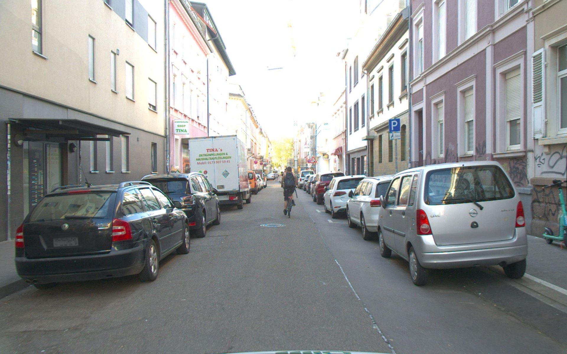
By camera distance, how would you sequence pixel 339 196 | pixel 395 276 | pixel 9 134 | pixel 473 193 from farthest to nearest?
pixel 339 196
pixel 9 134
pixel 395 276
pixel 473 193

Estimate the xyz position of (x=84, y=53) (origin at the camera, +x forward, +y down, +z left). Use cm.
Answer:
(1497, -360, 641)

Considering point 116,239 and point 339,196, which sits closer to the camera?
point 116,239

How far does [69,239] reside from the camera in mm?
6158

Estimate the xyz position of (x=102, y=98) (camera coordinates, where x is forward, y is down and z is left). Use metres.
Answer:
(16.47, -2.47, 6.41)

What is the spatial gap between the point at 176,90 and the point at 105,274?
76.0 feet

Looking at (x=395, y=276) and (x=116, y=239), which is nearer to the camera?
(x=116, y=239)

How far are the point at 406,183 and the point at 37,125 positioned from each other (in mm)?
8992

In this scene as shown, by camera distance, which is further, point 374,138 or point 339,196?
point 374,138

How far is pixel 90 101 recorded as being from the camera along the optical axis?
608 inches

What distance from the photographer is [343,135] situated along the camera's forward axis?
4493 cm

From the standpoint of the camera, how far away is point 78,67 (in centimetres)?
1456

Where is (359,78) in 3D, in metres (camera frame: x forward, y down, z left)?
(35.27, -6.73, -5.29)

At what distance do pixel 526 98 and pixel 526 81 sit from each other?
1.21 ft

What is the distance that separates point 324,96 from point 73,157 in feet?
206

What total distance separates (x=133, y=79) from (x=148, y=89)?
6.49 feet

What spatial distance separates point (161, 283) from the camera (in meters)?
6.80

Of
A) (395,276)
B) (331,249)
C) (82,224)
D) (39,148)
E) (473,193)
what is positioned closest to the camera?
(82,224)

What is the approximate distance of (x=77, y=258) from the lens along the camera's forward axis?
6184mm

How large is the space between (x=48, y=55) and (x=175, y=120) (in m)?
14.0

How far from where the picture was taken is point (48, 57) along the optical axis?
12615mm

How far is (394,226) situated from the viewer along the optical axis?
321 inches

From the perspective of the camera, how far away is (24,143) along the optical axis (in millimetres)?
11472
